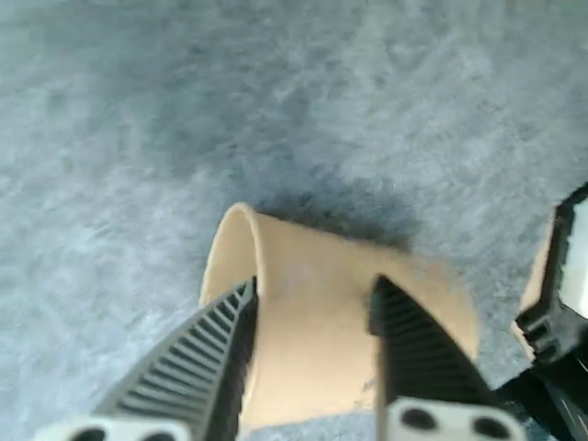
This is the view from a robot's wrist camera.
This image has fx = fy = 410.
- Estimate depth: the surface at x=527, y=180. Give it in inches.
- 7.1 inches or so.
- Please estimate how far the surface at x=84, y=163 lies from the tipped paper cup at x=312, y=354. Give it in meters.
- Best guess: 0.103 meters.
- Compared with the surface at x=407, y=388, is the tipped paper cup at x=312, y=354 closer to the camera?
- Nope
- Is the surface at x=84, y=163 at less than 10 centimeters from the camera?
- Nope
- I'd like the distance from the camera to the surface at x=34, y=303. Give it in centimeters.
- The camera is 16.5 centimeters from the surface at x=34, y=303.
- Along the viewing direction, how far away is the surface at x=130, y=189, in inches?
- Around 6.1 inches.
